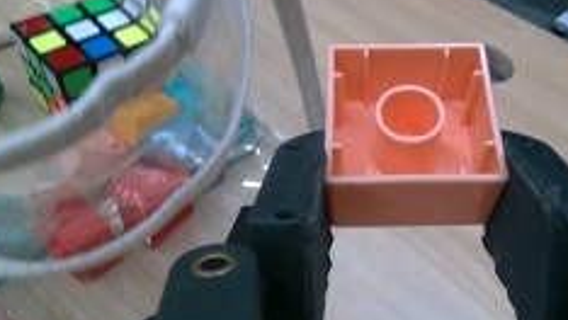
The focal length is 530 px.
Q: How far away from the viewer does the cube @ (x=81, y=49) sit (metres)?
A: 0.296 m
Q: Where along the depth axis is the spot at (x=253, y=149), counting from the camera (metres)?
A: 0.330 m
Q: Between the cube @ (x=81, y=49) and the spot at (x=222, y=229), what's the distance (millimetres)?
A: 121 mm
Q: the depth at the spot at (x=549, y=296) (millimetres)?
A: 69 mm
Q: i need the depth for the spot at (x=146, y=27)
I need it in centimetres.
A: 31.1 cm
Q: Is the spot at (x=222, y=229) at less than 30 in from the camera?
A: yes
